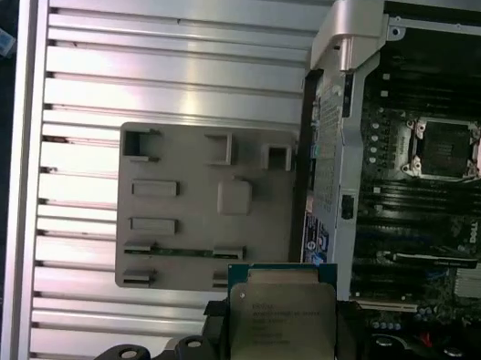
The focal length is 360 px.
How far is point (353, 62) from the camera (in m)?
0.290
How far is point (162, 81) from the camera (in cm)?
45.0
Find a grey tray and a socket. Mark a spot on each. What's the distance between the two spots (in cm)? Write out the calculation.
Grey tray: at (198, 210), depth ≈ 45.1 cm
Socket: at (444, 149), depth ≈ 44.3 cm
Offset across the image ≈ 31.3 cm
Depth offset = 45.1 − 44.3 = 0.8 cm
Straight-line distance = √(offset across the image² + depth offset²) = √(31.3² + 0.8²) = 31.3 cm
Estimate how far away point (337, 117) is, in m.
0.320
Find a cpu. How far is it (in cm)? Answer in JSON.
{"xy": [281, 323], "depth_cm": 14.1}
